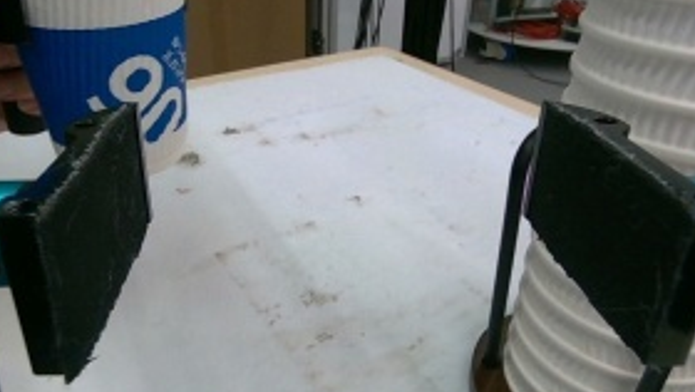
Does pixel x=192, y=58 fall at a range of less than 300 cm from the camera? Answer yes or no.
Yes.
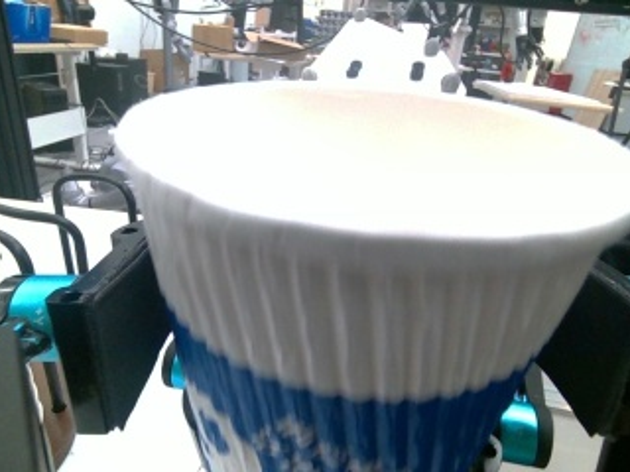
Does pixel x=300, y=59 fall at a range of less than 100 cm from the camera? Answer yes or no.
No.
